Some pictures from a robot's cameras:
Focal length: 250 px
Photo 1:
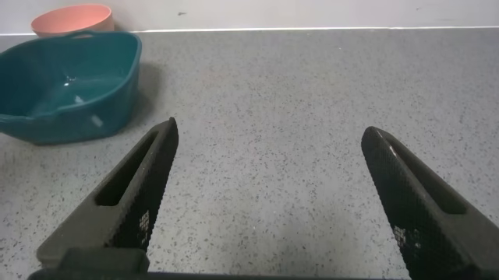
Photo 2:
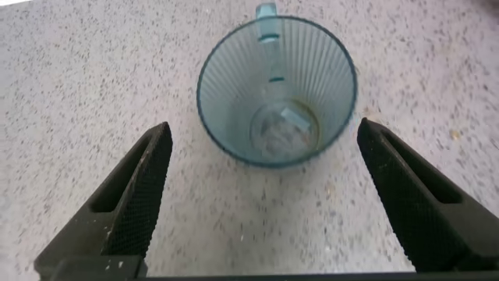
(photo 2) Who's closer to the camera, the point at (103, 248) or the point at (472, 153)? the point at (103, 248)
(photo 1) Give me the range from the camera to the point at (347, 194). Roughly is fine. 28 centimetres
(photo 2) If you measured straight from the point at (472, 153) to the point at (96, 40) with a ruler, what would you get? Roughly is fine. 40 centimetres
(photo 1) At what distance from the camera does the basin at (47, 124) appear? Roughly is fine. 30 centimetres
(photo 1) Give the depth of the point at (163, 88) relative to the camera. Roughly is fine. 44 centimetres
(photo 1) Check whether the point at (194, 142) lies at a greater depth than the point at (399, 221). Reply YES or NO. YES
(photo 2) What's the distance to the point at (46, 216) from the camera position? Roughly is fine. 27 centimetres
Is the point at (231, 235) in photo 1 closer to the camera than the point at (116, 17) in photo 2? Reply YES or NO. YES
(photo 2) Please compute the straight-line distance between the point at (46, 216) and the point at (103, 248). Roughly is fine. 28 centimetres
